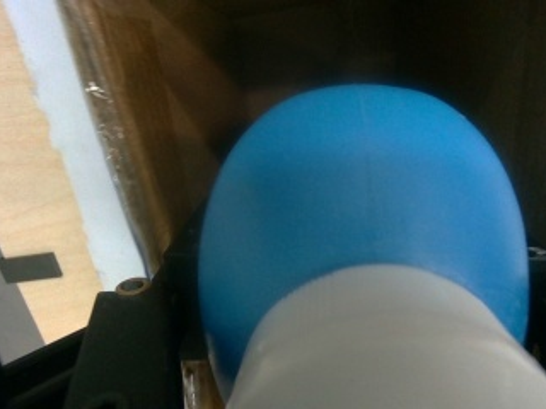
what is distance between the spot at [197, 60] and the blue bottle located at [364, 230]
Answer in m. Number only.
0.090
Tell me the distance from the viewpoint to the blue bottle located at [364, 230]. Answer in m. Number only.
0.064
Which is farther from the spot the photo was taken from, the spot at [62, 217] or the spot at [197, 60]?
spot at [62, 217]
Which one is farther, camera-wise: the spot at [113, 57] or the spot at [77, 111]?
spot at [77, 111]
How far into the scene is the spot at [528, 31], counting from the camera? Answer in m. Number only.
0.085
